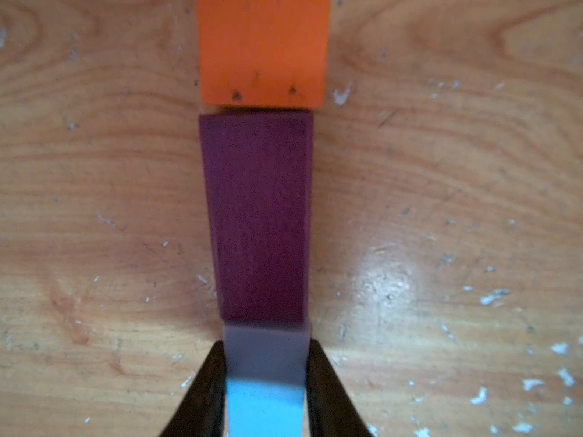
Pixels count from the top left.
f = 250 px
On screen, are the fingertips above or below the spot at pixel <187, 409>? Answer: Above
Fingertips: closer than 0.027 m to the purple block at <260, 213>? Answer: No
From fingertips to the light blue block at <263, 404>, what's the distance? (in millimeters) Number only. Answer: 16
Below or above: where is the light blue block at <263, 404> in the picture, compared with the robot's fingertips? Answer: Below
